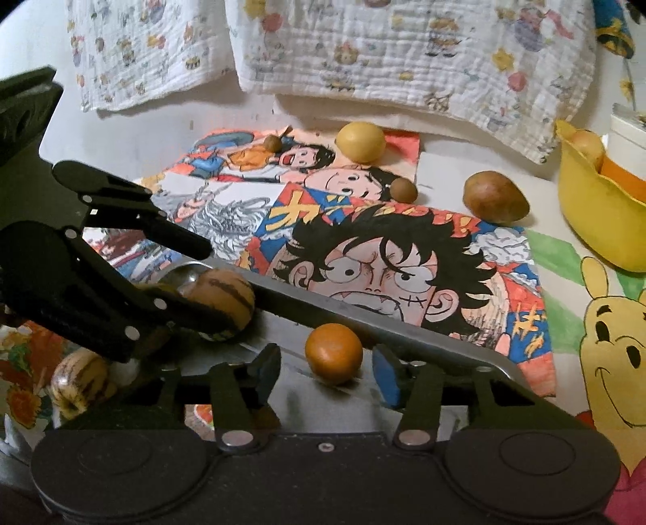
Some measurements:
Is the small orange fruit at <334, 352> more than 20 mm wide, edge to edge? yes
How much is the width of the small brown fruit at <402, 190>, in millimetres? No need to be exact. I'd say 30 mm.
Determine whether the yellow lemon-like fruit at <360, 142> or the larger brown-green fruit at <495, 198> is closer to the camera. The larger brown-green fruit is closest.
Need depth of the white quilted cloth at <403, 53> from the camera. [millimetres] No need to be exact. Its depth is about 281 mm.
